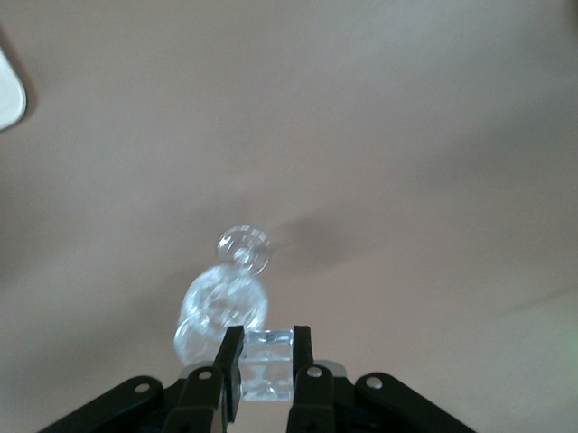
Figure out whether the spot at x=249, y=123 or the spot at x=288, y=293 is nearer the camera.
Closer: the spot at x=249, y=123
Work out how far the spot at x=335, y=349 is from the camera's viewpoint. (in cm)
The camera is 51.4 cm from the spot at x=335, y=349.
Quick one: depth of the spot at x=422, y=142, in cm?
Its depth is about 43.0 cm.
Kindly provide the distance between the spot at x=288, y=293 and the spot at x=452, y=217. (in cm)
I'd say 24.3 cm.
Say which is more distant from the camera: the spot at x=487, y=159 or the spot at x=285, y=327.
The spot at x=285, y=327 is deeper.
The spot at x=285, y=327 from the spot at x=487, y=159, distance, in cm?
I'd say 35.1 cm.
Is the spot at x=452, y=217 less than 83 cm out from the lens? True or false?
True.
